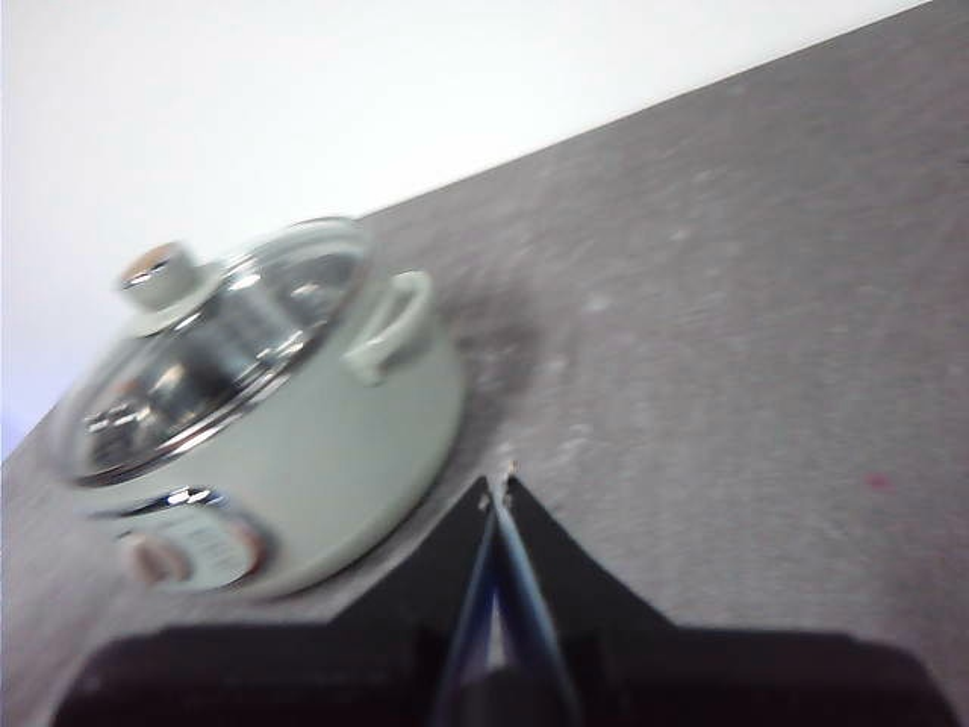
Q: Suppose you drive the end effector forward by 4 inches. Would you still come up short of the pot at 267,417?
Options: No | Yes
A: Yes
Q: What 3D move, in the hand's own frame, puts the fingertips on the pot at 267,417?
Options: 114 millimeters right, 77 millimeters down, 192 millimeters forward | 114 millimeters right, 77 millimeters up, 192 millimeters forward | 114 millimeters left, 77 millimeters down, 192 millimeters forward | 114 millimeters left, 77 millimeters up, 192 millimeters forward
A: 114 millimeters left, 77 millimeters down, 192 millimeters forward
